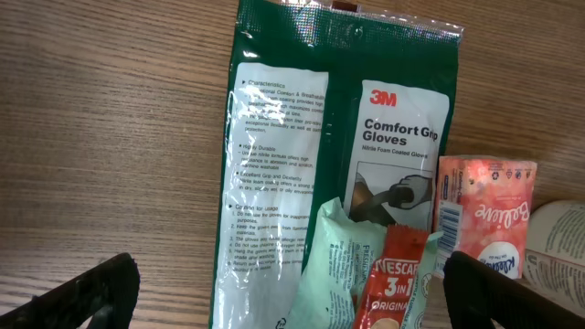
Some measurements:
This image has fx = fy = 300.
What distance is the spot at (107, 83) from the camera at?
Looks like 6.5 inches.
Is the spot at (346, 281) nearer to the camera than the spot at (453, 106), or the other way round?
The closer one is the spot at (346, 281).
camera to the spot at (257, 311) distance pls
Estimated at 6.8 inches.
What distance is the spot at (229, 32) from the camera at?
6.7 inches from the camera.
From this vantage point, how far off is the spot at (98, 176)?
Looks like 6.6 inches.
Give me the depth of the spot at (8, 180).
Looks like 6.4 inches.
